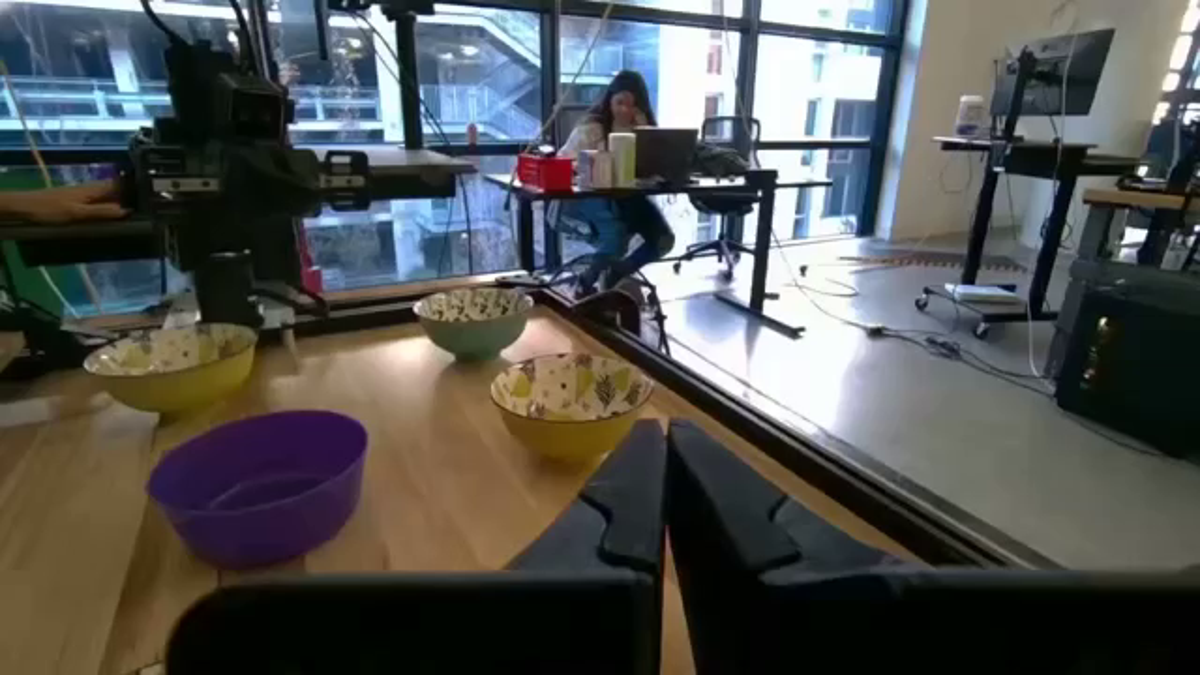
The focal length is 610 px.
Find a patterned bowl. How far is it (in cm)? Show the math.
Position in the image: (490, 321)
Edges: (420, 324), (525, 324)
Apparent size = 525 - 420 = 105 px
True size: about 10.3 cm
Distance from the camera = focal length * true size / apparent size = 610 * 10.3 / 105 = 59.8 cm
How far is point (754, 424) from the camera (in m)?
0.487
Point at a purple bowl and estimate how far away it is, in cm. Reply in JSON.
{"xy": [255, 486], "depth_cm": 40.6}
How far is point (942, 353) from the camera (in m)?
2.934
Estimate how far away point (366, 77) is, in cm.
308.5
